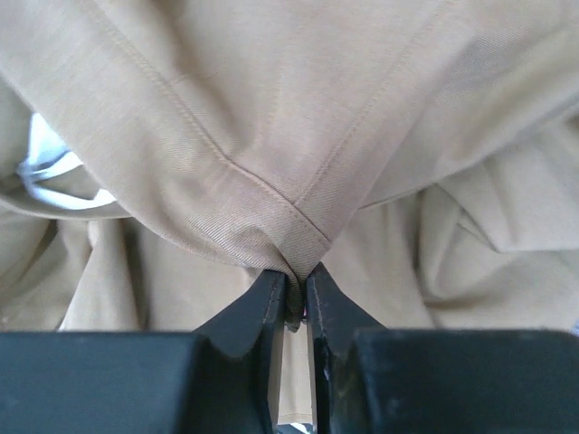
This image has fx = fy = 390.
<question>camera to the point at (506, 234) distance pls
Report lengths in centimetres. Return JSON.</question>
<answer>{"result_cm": 19.5}</answer>
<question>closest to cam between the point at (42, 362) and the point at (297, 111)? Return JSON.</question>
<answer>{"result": "point at (42, 362)"}</answer>
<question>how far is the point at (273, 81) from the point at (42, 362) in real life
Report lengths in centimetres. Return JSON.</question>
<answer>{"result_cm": 14.8}</answer>
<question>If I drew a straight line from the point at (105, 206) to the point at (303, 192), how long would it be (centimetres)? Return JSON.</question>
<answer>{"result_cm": 12.8}</answer>
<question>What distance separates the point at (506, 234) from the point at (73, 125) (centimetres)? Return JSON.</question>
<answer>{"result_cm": 20.1}</answer>
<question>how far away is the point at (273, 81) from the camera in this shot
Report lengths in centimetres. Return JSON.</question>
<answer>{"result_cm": 16.4}</answer>
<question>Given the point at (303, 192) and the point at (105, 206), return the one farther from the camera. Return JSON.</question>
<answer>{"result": "point at (105, 206)"}</answer>
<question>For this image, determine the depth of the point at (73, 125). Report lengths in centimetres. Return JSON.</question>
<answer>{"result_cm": 14.5}</answer>
